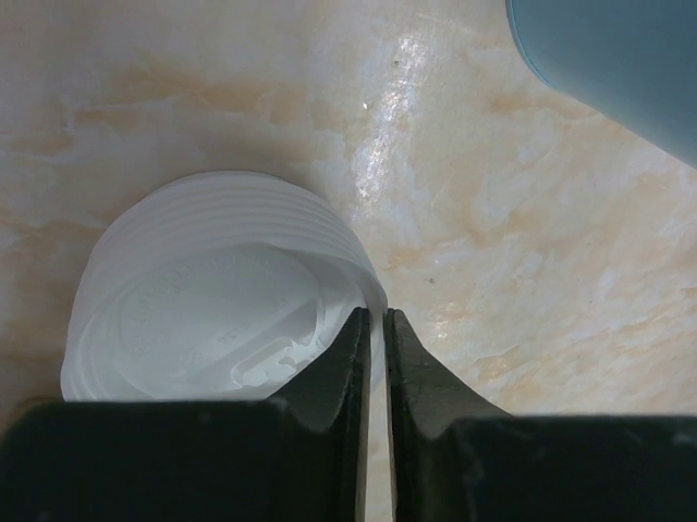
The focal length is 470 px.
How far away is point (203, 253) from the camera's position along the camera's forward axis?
0.467ft

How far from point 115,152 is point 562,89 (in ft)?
0.477

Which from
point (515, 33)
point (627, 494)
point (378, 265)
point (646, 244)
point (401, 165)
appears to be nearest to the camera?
point (627, 494)

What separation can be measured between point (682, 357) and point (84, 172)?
0.430 meters

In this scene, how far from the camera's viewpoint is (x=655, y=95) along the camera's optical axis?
102mm

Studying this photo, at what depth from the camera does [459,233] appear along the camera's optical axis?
7.82 inches

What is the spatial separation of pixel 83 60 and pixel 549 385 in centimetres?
31.7

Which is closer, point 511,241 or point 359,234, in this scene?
point 359,234

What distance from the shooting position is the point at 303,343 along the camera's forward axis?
0.169 metres

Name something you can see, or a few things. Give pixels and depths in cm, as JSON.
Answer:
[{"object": "white lid", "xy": [203, 305], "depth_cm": 15.7}]

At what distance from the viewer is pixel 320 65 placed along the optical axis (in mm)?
139

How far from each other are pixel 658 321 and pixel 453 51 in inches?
10.50

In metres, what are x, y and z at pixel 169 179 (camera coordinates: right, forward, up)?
(-0.055, 0.147, 0.025)

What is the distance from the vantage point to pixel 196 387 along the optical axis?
0.553 feet

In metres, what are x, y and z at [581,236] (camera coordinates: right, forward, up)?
(0.115, 0.226, 0.012)

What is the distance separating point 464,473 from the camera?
3.0 centimetres

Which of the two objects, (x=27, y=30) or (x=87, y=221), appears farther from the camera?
(x=87, y=221)

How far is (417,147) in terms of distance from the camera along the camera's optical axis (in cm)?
16.6
